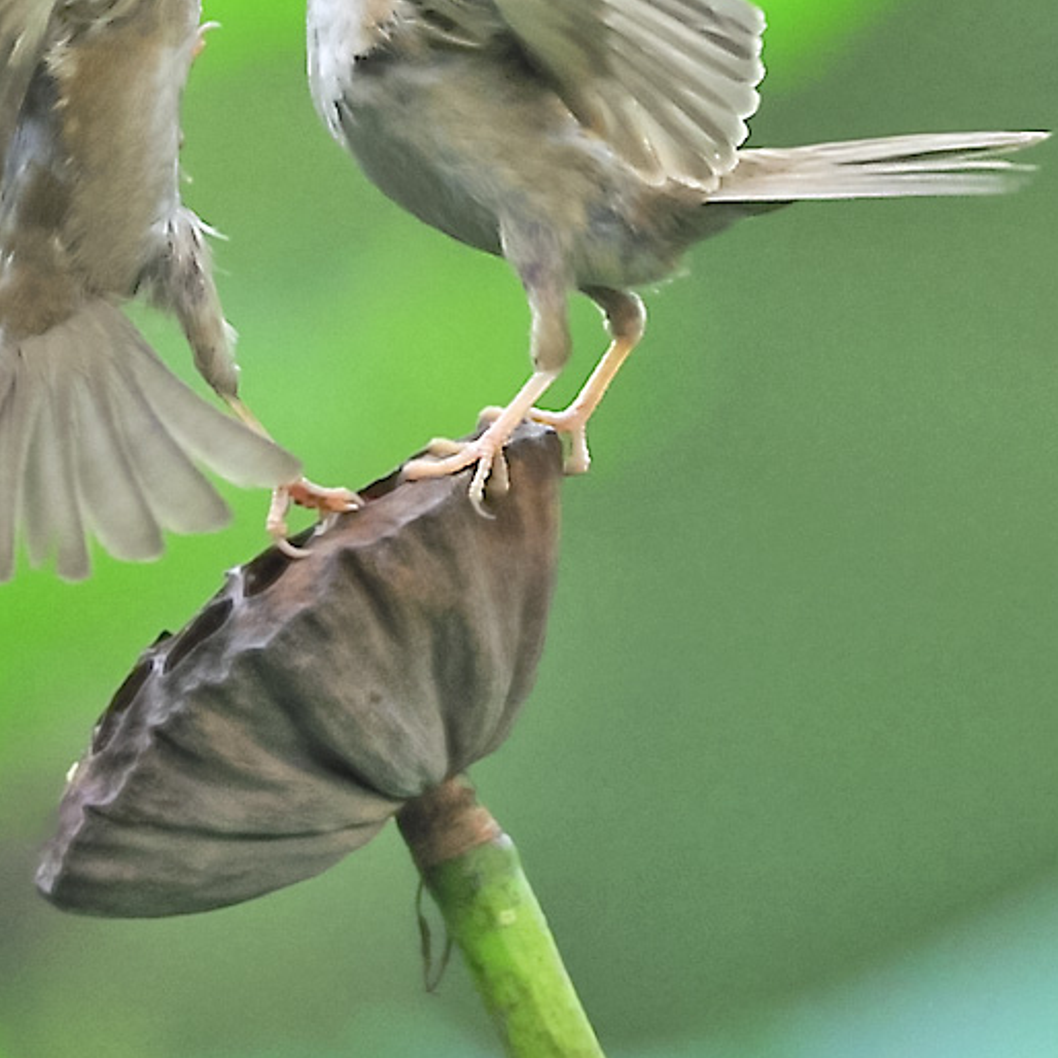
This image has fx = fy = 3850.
Estimate the distance from the camera to the brown seed pod. Answer in centimeters. Leave out the unit.
55.0

Tell me the actual length of the brown seed pod. Answer in centimeters. Leave out the unit.
9.3

